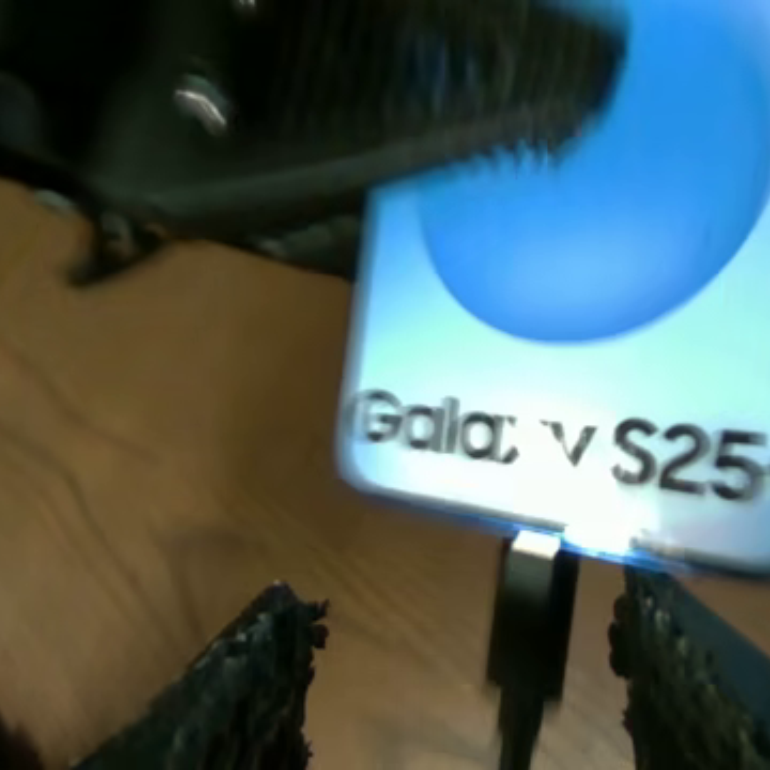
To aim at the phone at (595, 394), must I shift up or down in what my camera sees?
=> Up.
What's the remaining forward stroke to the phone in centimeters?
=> 1.5 cm.
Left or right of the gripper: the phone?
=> Right.
